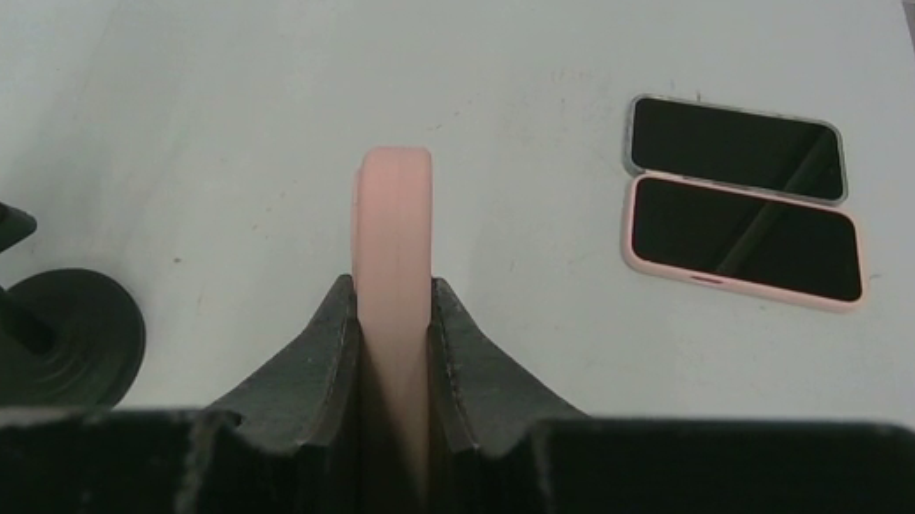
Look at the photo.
Camera directions only: what left/right, up/down and forward/back move takes the dark phone at pixel (680,138) to the pink-cased phone at pixel (648,268)? In mm, please. Count right and down and forward as positive. [-42, 91, -51]
Measured from the camera's view, what's the offset of the pink-cased phone at pixel (648,268) from the pink phone at pixel (773,247) in left/right, up/down and forward/back? In mm, please. Positive means right and down and forward. [-84, 14, -2]
